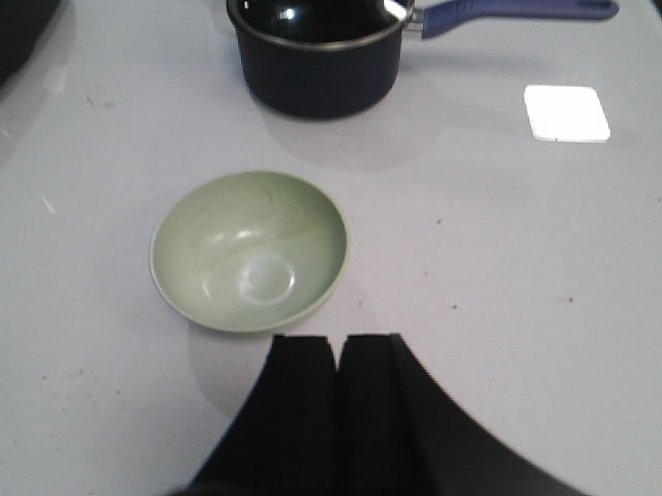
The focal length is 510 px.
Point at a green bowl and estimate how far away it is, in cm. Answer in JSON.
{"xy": [249, 252], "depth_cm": 41.2}
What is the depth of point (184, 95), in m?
0.514
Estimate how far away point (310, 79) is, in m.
0.454
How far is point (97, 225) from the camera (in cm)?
42.3
